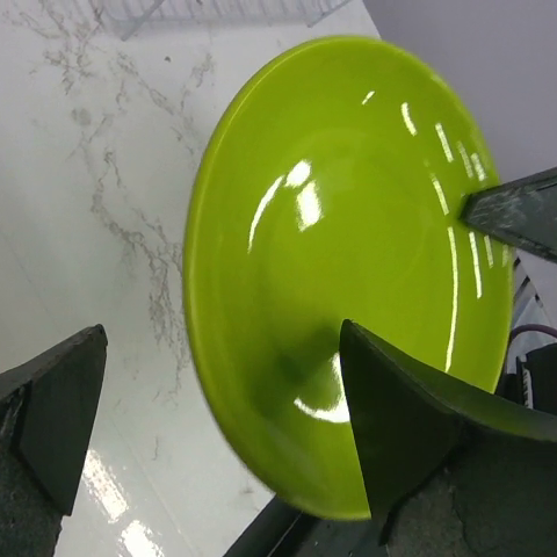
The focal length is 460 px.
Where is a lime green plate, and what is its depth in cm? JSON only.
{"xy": [344, 159], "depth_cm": 15.9}
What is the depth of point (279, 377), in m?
0.137
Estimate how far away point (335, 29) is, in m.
0.497
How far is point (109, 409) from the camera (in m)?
0.255
